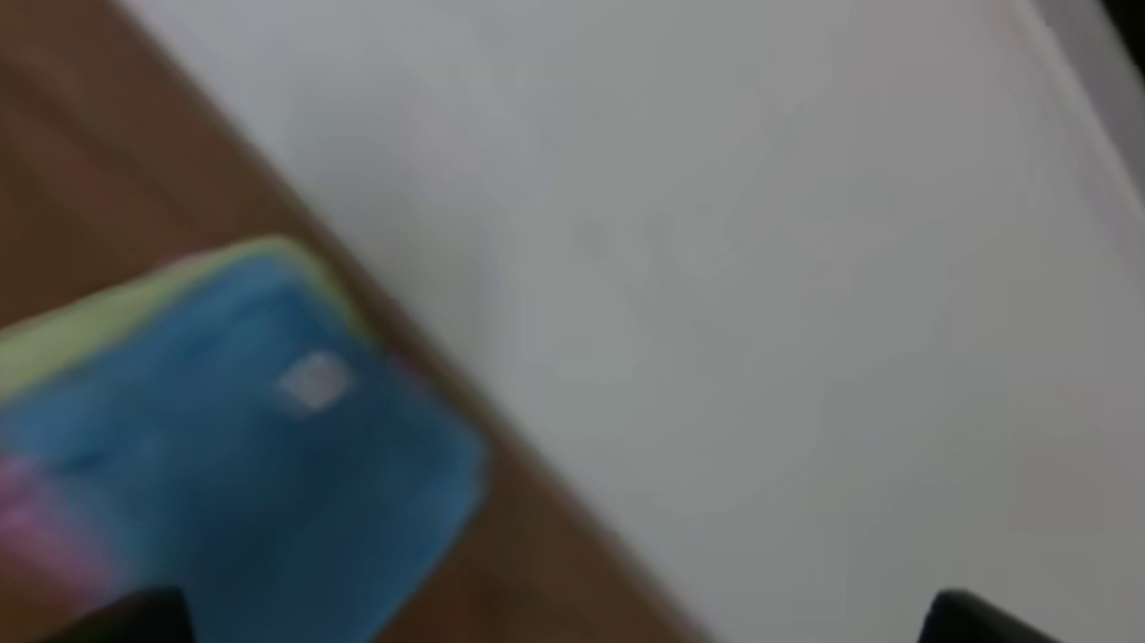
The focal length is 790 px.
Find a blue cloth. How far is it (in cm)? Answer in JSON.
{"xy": [280, 503], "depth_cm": 31.9}
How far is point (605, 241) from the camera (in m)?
0.469
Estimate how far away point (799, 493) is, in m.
0.524
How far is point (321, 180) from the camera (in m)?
0.496
